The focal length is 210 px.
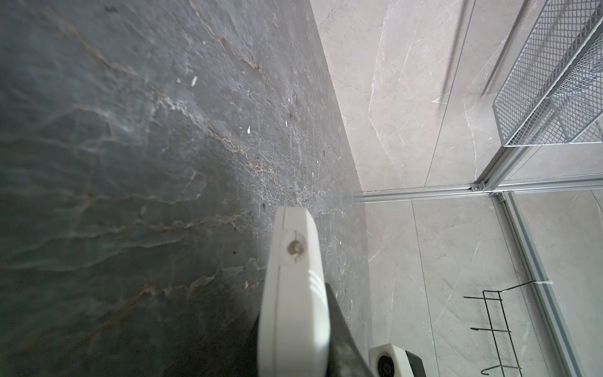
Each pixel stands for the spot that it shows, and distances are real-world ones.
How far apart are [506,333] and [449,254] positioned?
225 millimetres

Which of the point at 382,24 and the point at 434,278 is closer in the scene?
the point at 382,24

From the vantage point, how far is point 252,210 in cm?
12.1

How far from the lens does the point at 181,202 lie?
0.079 metres

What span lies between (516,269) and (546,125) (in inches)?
19.67

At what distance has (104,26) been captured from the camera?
0.201 ft

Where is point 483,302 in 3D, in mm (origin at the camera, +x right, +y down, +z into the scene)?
(562, 356, 649)

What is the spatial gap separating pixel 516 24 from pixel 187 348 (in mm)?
532

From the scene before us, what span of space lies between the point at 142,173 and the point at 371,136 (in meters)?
0.570

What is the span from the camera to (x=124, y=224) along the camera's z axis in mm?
61

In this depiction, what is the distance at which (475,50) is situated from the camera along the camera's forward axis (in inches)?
14.31

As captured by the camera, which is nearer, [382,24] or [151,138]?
[151,138]

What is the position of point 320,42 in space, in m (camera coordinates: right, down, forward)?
(0.030, -0.199, 0.330)

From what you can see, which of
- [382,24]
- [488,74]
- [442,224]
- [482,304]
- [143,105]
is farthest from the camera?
[442,224]

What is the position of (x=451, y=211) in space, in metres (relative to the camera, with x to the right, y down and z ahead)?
(0.557, 0.112, 0.781)

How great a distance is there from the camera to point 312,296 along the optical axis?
6.0 cm

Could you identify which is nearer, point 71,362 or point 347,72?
point 71,362

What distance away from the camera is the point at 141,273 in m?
0.064

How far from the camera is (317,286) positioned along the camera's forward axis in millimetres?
63

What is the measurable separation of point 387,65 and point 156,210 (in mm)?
441

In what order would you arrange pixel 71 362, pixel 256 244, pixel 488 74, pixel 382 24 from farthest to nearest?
1. pixel 488 74
2. pixel 382 24
3. pixel 256 244
4. pixel 71 362

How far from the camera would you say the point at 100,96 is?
0.192 ft
